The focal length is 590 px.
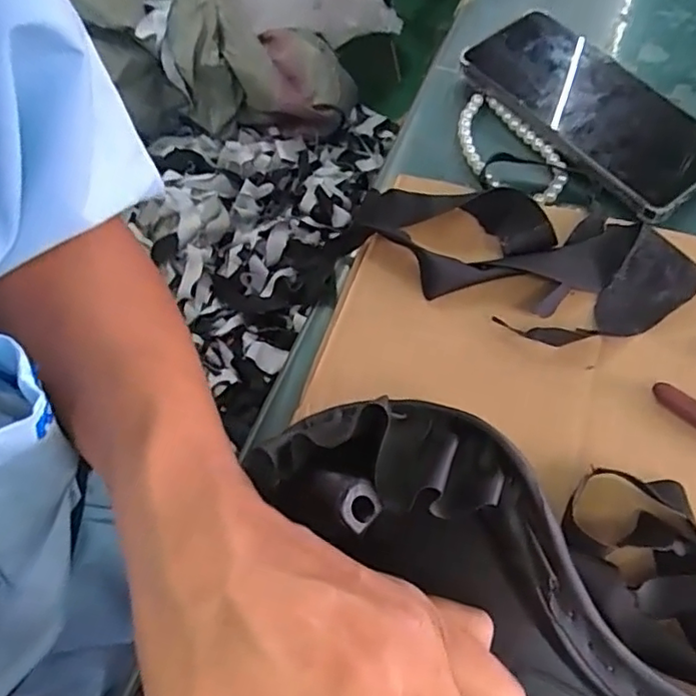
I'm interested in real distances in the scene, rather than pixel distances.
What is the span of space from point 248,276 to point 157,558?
981 millimetres

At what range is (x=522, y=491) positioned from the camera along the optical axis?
7.64 inches

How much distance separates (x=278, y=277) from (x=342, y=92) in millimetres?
522

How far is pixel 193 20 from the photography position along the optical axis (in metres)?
1.186

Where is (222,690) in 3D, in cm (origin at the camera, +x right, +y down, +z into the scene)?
(-3.0, 8.3, 14.5)

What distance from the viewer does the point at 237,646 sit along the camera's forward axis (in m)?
0.147

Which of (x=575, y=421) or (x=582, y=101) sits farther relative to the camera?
(x=582, y=101)

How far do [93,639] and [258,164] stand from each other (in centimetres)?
108.2

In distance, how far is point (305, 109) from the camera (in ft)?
4.228

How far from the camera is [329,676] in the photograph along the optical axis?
0.469ft

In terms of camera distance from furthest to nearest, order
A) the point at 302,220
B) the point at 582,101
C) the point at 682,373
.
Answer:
the point at 302,220, the point at 582,101, the point at 682,373

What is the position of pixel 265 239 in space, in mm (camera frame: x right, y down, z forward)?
(-152, -205, 1140)

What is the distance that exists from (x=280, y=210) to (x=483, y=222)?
3.032ft

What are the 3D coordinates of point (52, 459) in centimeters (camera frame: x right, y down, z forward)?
(-11.3, 4.3, 24.0)

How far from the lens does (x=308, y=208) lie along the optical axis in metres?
1.186

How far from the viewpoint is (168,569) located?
161mm

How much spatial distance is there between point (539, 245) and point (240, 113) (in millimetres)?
1180

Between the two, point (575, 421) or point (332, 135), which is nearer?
point (575, 421)

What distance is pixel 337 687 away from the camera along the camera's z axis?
0.142 meters

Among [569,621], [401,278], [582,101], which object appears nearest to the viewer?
[569,621]

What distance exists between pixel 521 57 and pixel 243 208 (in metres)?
0.849

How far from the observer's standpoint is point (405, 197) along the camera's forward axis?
0.323 meters

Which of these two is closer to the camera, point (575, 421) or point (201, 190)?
point (575, 421)
